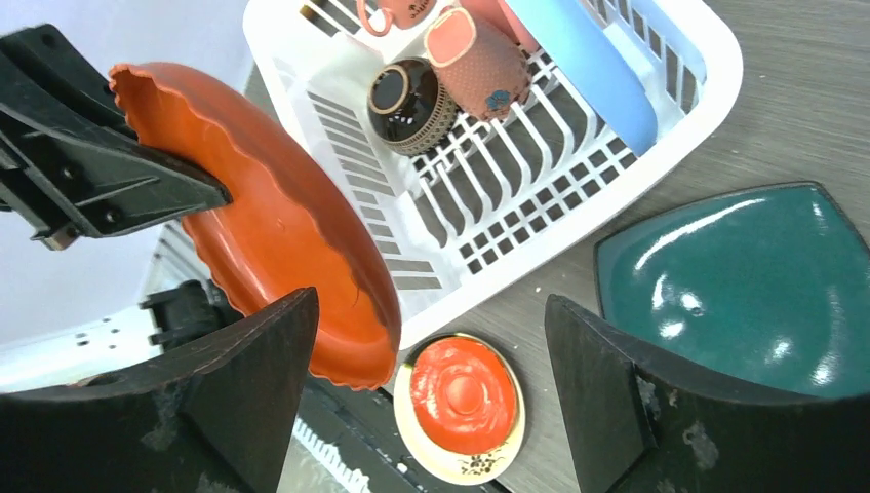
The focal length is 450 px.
Laterally, the dish rack at (472, 210) lies away from the gripper tips by 0.04 m right.
For the fingers to line up with the red saucer at (463, 394), the hand should shift 0.03 m right.
The approach depth from the fingertips to the cream saucer at (461, 469) is about 0.03 m.
The distance separating the dark teal plate at (735, 274) from the fingertips is 0.30 m.
